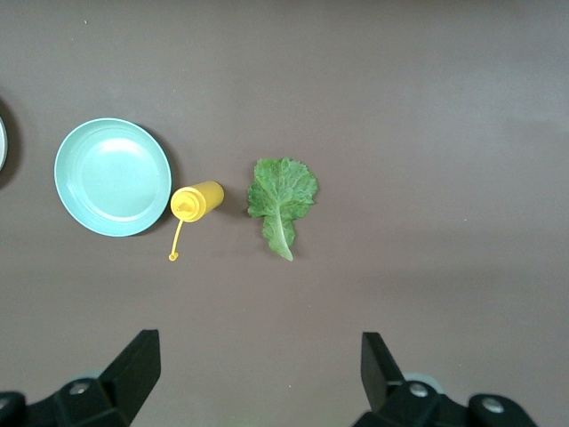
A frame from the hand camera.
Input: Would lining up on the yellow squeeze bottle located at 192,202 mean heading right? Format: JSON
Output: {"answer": false}
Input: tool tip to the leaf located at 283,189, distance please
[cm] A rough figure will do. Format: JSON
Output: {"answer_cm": 42}
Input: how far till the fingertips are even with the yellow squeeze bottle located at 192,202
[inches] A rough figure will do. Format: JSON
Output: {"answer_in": 12}
